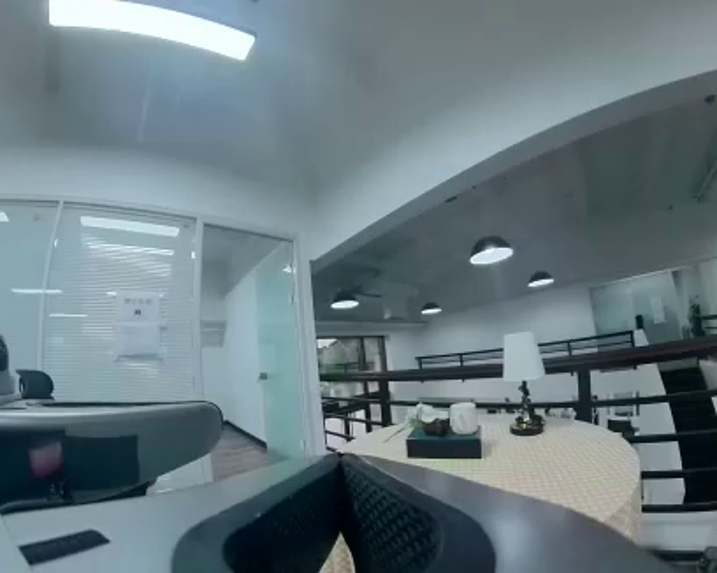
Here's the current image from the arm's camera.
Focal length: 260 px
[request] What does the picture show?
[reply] An upper-level office area with glass partitions, a round cloth-covered table by a dark railing, and lamps hanging from the ceiling beyond it.
[request] Distance of the point at (466, 419) from the lens, in cm?
[reply] Roughly 74 cm from the viewpoint.
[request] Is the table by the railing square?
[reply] No, the table by the railing is round.
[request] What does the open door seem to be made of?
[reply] Frosted glass
